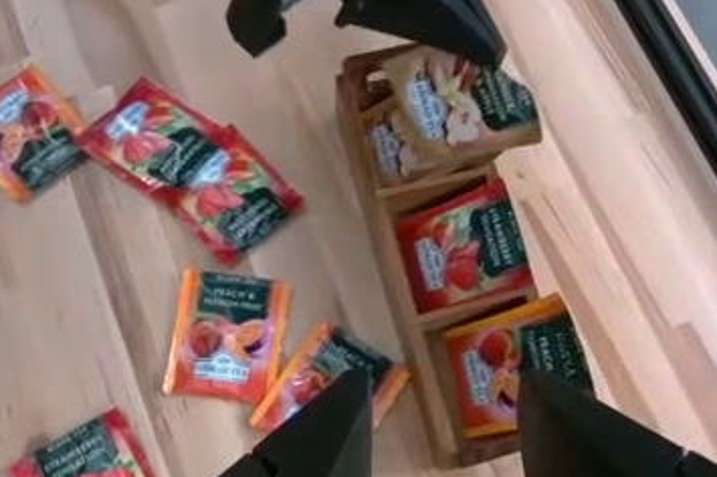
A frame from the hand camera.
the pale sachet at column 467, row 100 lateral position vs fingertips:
3 cm to the right
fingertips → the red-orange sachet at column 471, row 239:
29 cm
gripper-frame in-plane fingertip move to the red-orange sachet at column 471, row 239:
3 cm to the right; 6 cm down
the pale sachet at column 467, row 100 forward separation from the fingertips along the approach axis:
27 cm
